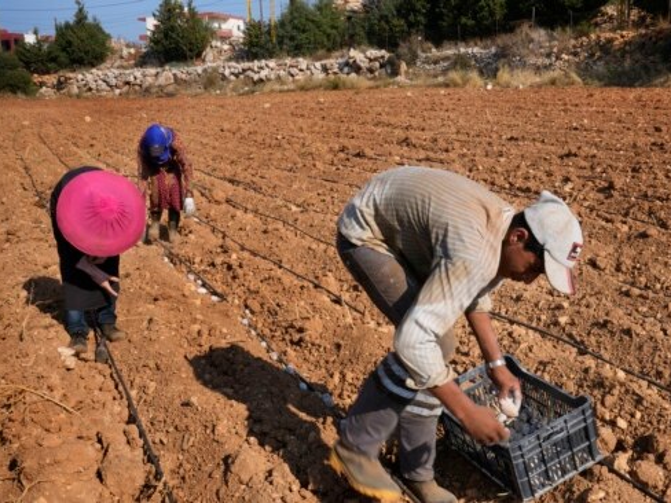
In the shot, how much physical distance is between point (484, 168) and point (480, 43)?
1898 cm

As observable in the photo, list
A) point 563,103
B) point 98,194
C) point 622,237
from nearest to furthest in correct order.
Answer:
1. point 98,194
2. point 622,237
3. point 563,103

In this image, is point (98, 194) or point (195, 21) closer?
point (98, 194)

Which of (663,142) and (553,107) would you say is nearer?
(663,142)

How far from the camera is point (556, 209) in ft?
7.16

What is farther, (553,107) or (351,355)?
(553,107)

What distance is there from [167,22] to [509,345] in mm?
35704

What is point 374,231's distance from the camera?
258 centimetres

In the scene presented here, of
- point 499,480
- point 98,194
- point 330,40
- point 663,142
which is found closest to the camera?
point 499,480

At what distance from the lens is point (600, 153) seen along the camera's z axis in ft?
25.2

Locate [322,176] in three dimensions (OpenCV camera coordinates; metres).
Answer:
(-0.15, -0.87, 8.40)

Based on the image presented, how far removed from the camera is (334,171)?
337 inches

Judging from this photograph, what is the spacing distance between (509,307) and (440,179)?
237cm

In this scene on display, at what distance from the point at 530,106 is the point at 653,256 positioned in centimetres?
701

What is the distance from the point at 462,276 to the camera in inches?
84.4

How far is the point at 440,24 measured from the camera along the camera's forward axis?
94.9 feet

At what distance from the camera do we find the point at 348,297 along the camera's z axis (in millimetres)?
4944

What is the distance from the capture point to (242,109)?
56.4 ft

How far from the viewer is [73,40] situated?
38459 mm

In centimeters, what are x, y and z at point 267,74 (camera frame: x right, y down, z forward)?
(-251, -651, 2659)

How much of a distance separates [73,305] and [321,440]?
6.16 ft

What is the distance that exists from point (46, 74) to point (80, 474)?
39.1 meters

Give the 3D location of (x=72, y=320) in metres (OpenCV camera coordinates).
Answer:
(-1.60, 0.42, 4.40)
